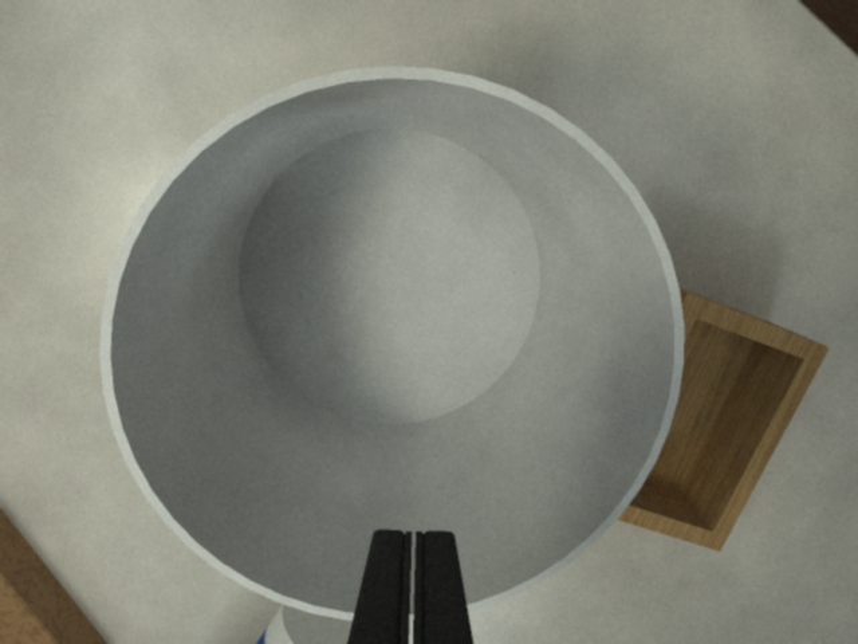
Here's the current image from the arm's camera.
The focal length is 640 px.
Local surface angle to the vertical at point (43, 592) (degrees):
0 degrees
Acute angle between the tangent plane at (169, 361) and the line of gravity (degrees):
3 degrees
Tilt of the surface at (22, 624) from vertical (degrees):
90 degrees
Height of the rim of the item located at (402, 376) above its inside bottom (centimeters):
12 cm
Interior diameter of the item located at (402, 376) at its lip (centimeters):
15 cm
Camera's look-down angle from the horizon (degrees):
75 degrees
